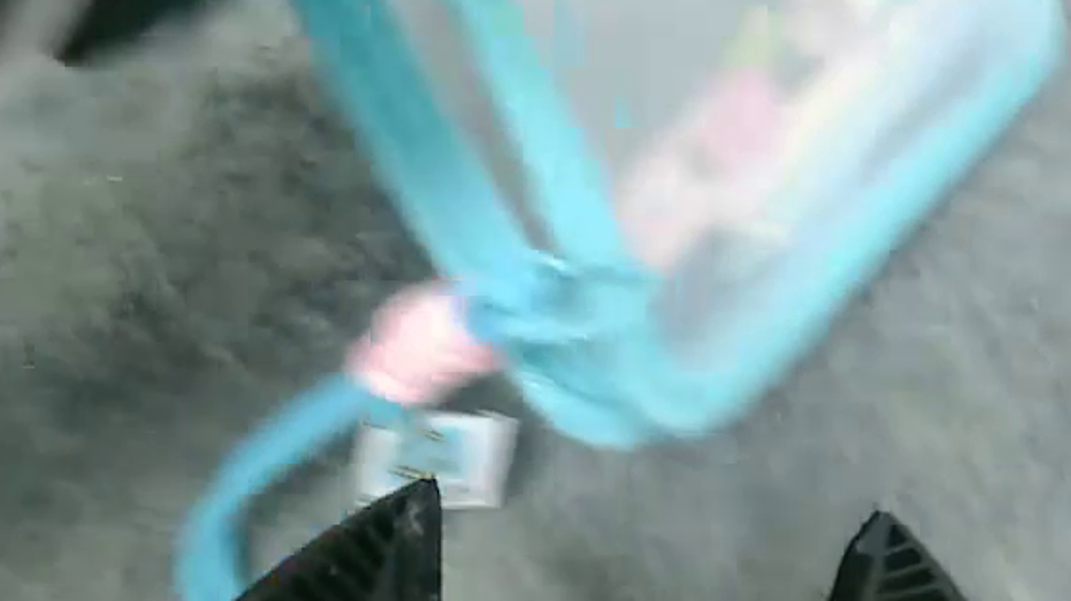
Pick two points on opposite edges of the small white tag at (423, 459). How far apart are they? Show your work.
Actual size ≈ 3.8 cm
Endpoints: (354, 458), (510, 462)
Size in pixels = sqrt((510 - 354)^2 + (462 - 458)^2) = 156 px
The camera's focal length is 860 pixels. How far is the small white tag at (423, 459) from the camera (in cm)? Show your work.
Depth = focal length * actual size / size in pixels = 860 * 3.8 / 156 = 20.9 cm
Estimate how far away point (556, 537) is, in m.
0.21
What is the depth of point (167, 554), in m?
0.19
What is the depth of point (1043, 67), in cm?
25.0
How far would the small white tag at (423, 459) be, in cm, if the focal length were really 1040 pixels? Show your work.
Depth = focal length * actual size / size in pixels = 1040 * 3.8 / 156 = 25.3 cm
